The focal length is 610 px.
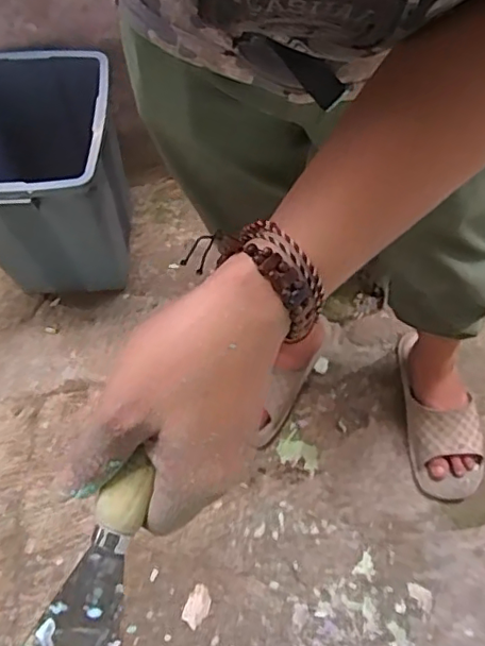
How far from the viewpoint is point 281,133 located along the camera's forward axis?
577 millimetres

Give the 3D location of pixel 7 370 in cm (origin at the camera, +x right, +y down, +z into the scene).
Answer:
(-42.9, 7.7, 110.1)

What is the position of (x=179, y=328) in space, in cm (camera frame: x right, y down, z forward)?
(-2.6, 0.0, 24.5)

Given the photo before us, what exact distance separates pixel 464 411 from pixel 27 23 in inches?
35.56

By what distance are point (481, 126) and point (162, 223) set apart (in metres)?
0.97

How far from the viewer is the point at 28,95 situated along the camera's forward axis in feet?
3.02

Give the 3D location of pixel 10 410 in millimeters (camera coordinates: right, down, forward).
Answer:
(-410, 144, 1071)

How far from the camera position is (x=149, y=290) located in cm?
114.2

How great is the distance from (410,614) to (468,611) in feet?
0.28

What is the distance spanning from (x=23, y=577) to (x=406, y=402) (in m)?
0.66

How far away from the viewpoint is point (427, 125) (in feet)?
0.91

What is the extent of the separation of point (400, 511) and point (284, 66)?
76.2cm

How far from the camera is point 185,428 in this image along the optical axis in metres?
0.24

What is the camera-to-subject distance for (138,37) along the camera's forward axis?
480mm

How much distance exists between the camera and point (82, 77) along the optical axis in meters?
0.95

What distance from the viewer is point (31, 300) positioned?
3.768ft

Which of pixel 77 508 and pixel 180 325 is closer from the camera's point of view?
pixel 180 325

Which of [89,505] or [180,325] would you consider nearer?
[180,325]

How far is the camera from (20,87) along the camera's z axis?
913 millimetres

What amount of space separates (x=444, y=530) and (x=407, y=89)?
841 mm
